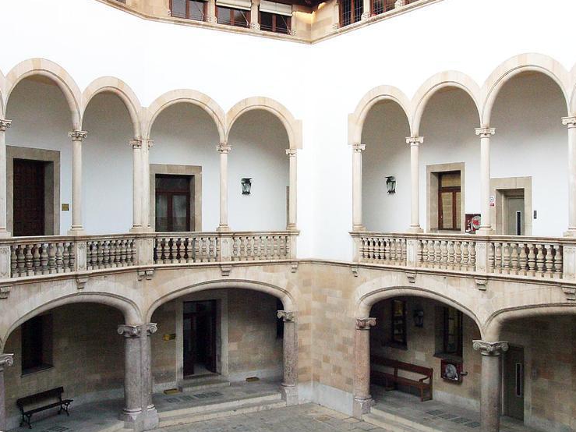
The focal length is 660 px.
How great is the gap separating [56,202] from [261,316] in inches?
270

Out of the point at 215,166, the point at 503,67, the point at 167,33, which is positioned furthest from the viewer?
the point at 215,166

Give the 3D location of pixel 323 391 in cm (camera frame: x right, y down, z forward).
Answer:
(95, 462, 1738)

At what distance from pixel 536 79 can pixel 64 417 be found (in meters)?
13.4

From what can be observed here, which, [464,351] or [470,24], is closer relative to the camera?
[470,24]

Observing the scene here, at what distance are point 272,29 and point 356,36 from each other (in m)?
2.39

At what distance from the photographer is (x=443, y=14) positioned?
1421 centimetres

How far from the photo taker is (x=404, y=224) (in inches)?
694

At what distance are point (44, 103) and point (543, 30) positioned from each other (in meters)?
11.0

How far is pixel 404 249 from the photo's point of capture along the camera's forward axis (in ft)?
49.3

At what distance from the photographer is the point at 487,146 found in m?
13.5

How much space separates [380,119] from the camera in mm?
18186

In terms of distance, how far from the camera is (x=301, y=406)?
682 inches

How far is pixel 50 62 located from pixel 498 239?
378 inches

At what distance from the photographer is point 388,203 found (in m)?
18.2

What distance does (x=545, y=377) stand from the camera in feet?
47.0

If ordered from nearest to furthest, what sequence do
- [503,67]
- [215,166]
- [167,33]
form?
[503,67], [167,33], [215,166]

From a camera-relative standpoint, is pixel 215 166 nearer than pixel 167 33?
No

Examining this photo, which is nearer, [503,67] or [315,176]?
[503,67]

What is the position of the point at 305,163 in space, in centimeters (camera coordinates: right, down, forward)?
(49, -142, 1769)

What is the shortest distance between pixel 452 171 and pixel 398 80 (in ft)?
9.55

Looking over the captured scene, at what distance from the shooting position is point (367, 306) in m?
16.2

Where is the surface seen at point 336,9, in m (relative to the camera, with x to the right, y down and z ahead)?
(1.27, -5.39, 17.03)
